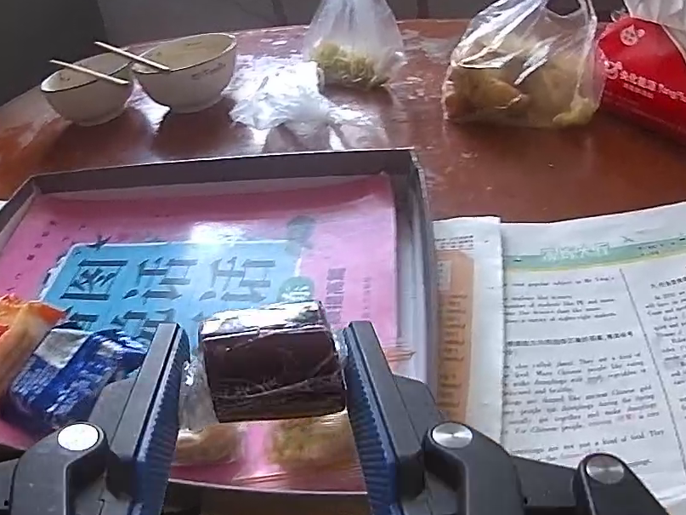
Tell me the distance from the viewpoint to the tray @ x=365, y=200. It's 32.8 centimetres away.
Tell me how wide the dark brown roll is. Roughly 2.8 centimetres.
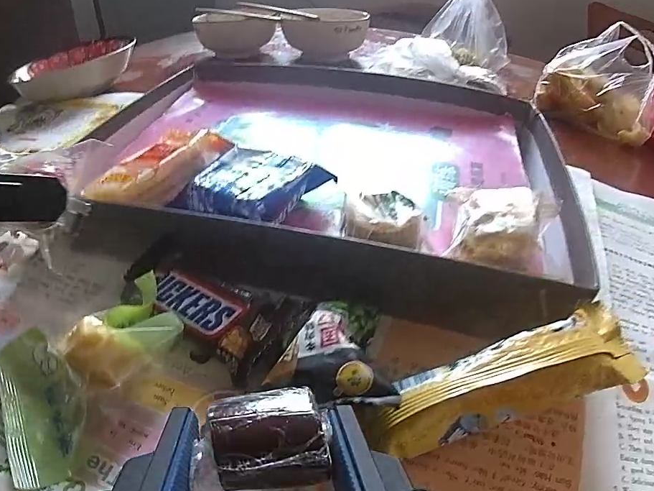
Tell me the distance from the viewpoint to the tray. It's 16.6 centimetres away.
